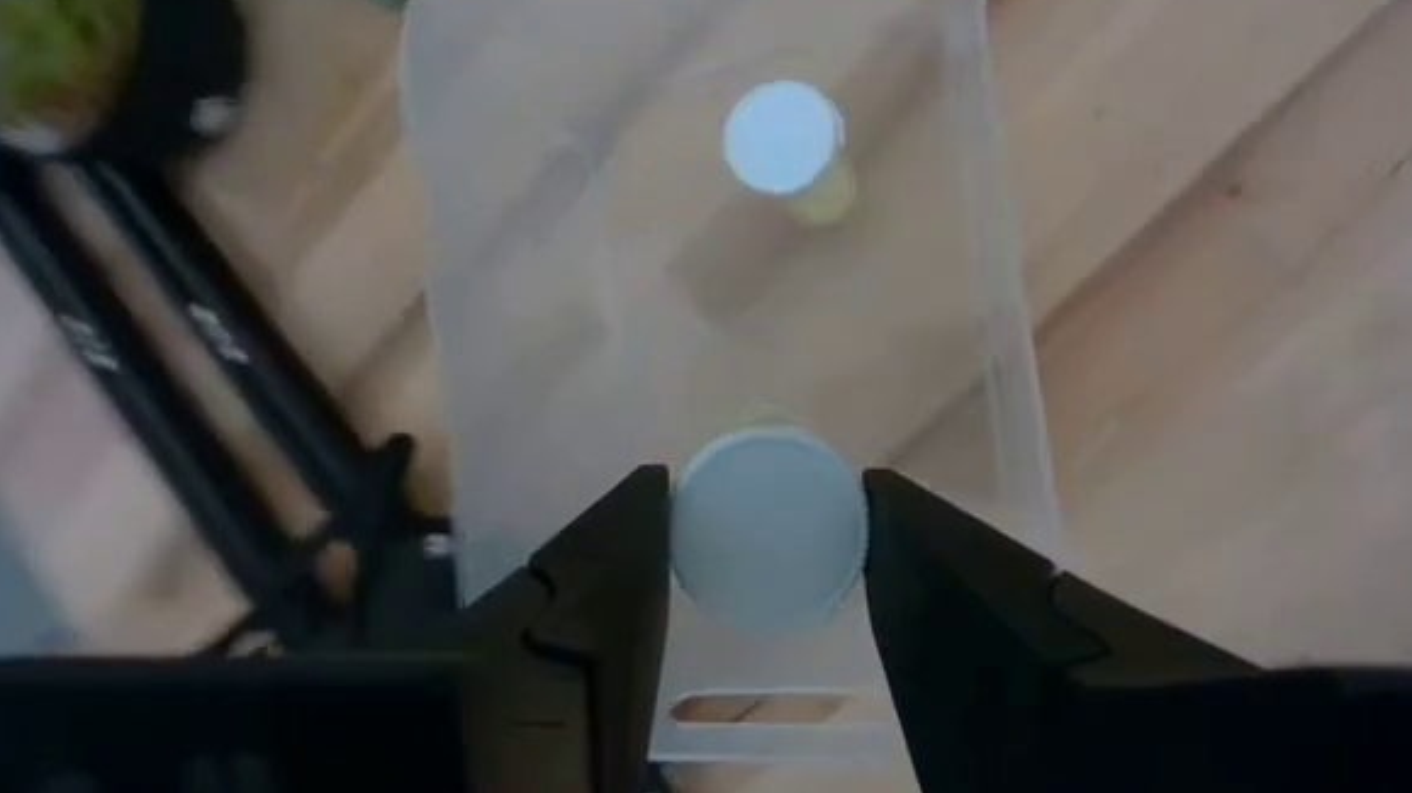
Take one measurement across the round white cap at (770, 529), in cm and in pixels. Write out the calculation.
Actual size ≈ 2.9 cm
Opposite edges: (770, 429), (770, 631)
Size in the image = 631 − 429 = 202 px
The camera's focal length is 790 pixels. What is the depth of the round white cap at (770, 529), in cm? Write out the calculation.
Distance = focal length × actual size ÷ size in the image = 790 × 2.9 ÷ 202 = 11.3 cm
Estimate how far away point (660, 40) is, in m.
0.266
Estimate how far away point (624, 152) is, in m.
0.271
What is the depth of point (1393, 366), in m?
0.206
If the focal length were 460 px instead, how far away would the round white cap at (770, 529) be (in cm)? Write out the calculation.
Distance = focal length × actual size ÷ size in the image = 460 × 2.9 ÷ 202 = 6.6 cm
